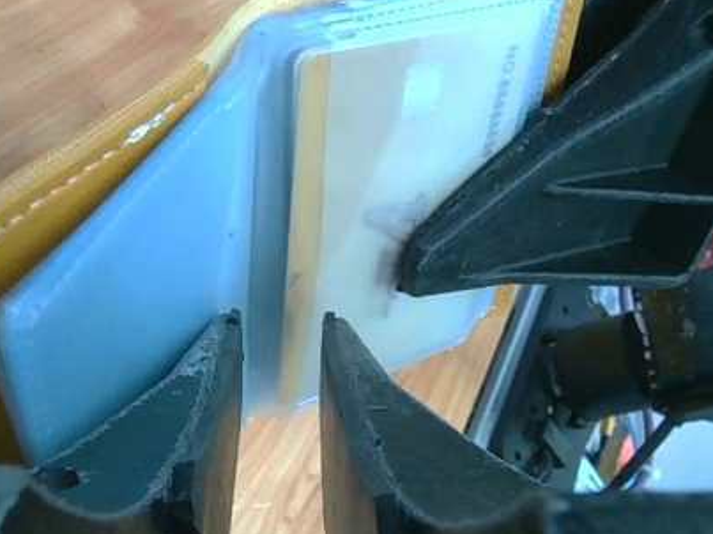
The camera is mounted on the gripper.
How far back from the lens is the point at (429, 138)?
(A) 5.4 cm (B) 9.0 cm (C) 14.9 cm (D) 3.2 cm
C
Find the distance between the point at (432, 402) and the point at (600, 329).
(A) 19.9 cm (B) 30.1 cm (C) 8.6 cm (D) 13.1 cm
D
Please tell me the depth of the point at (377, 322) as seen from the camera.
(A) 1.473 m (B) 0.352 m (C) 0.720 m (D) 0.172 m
D
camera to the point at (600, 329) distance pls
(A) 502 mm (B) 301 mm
A
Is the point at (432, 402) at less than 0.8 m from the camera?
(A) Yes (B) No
A
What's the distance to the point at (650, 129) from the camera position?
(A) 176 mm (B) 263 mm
A
